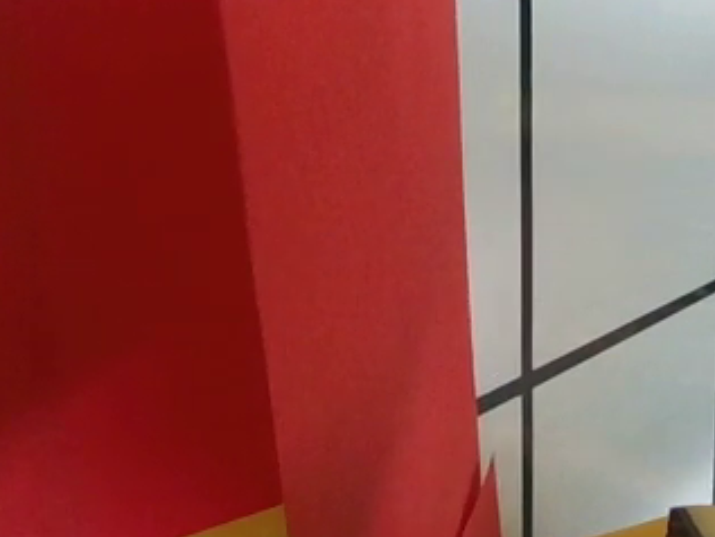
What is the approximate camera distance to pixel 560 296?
0.193 metres

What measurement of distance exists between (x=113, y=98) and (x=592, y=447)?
145mm

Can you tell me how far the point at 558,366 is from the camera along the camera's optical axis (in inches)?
7.73

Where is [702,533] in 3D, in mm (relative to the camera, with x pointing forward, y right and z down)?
(79, 31, 24)

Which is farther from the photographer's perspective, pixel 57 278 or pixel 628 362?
pixel 628 362

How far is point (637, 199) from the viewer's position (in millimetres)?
210

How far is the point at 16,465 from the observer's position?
0.378 feet

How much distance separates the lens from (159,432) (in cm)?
12.8

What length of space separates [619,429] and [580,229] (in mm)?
58

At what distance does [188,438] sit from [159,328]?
0.057ft

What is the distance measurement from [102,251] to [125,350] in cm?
1.4

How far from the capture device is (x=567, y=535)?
0.688 feet

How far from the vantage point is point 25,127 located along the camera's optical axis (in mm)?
109

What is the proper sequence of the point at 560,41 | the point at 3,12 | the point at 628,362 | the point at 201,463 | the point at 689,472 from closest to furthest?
the point at 3,12 < the point at 201,463 < the point at 560,41 < the point at 628,362 < the point at 689,472

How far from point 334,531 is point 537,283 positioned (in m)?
0.106

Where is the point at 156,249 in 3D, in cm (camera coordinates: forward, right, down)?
(12.3, -2.6, -0.3)

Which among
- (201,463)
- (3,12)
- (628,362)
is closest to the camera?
(3,12)

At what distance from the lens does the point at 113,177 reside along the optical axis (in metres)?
0.117

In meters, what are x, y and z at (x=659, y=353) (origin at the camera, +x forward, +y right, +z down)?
(0.231, 0.080, 0.023)

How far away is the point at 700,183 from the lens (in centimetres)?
23.3

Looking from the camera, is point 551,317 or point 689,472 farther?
point 689,472

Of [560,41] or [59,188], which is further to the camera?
[560,41]

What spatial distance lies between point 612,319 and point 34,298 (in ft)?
0.457
